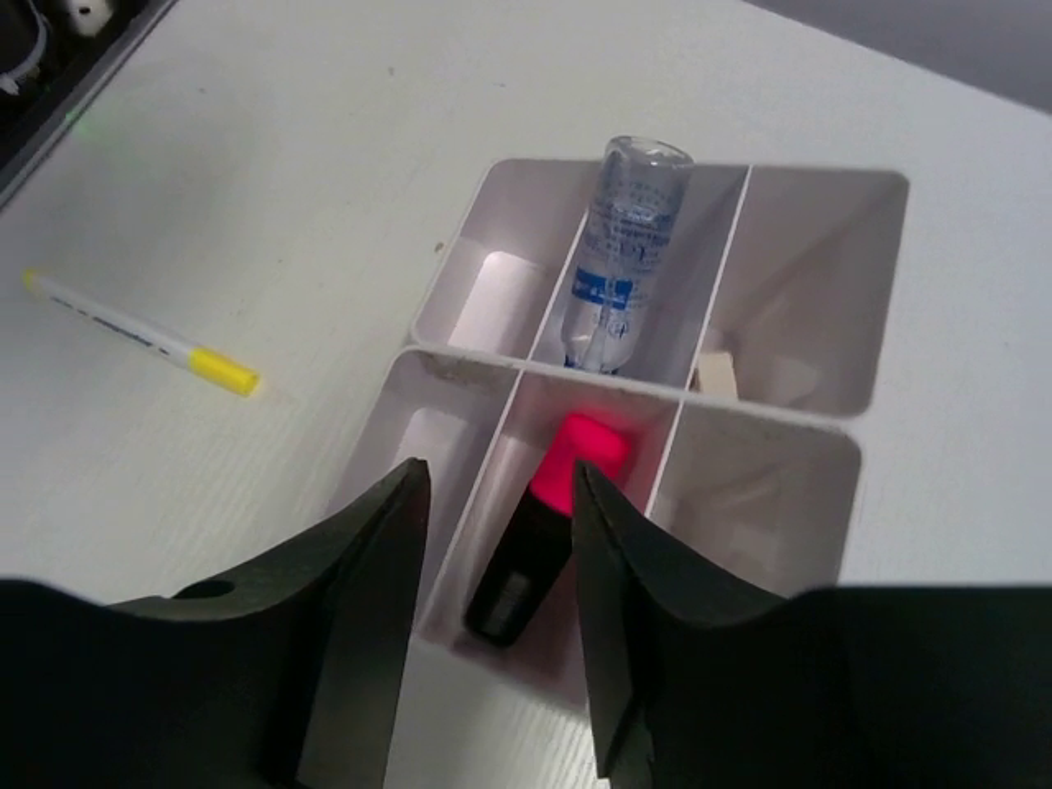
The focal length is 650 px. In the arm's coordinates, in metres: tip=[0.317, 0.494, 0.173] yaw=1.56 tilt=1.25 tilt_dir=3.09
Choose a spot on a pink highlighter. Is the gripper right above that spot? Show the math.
Pink highlighter: at (531, 554)
Where the gripper would land: (473, 553)
Offset right in the image ≈ 0.021 m
Offset up in the image ≈ -0.005 m
Image right, in the arm's axes = (cos(yaw), sin(yaw)) = (cos(1.56), sin(1.56)) = (0.011, 1.000)
Image up, in the arm's axes = (-sin(yaw), cos(yaw)) = (-1.000, 0.011)
Move = offset right * image right + offset up * image up = 0.021 * (0.011, 1.000) + (-0.005) * (-1.000, 0.011) = (0.005, 0.021) m
Target = tip + move = (0.317, 0.494) + (0.005, 0.021) = (0.322, 0.515) m
Distance to move = sqrt(0.005^2 + 0.021^2) = 0.022 m
Lined up (within 0.02 m)? 0.022 >= 0.02, so no
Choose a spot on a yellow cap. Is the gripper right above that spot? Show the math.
Yellow cap: at (209, 365)
Where the gripper would land: (473, 553)
Offset right in the image ≈ -0.126 m
Offset up in the image ≈ 0.083 m
Image right, in the arm's axes = (cos(yaw), sin(yaw)) = (cos(1.56), sin(1.56)) = (0.011, 1.000)
Image up, in the arm's axes = (-sin(yaw), cos(yaw)) = (-1.000, 0.011)
Move = offset right * image right + offset up * image up = -0.126 * (0.011, 1.000) + 0.083 * (-1.000, 0.011) = (-0.084, -0.125) m
Target = tip + move = (0.317, 0.494) + (-0.084, -0.125) = (0.233, 0.369) m
Distance to move = sqrt((-0.084)^2 + (-0.125)^2) = 0.151 m
Lined up (within 0.02 m)? 0.151 >= 0.02, so no
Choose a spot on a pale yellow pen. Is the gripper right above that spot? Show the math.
Pale yellow pen: at (143, 332)
Where the gripper would land: (473, 553)
Offset right in the image ≈ -0.160 m
Offset up in the image ≈ 0.099 m
Image right, in the arm's axes = (cos(yaw), sin(yaw)) = (cos(1.56), sin(1.56)) = (0.011, 1.000)
Image up, in the arm's axes = (-sin(yaw), cos(yaw)) = (-1.000, 0.011)
Move = offset right * image right + offset up * image up = -0.160 * (0.011, 1.000) + 0.099 * (-1.000, 0.011) = (-0.101, -0.159) m
Target = tip + move = (0.317, 0.494) + (-0.101, -0.159) = (0.216, 0.335) m
Distance to move = sqrt((-0.101)^2 + (-0.159)^2) = 0.188 m
Lined up (within 0.02 m)? 0.188 >= 0.02, so no
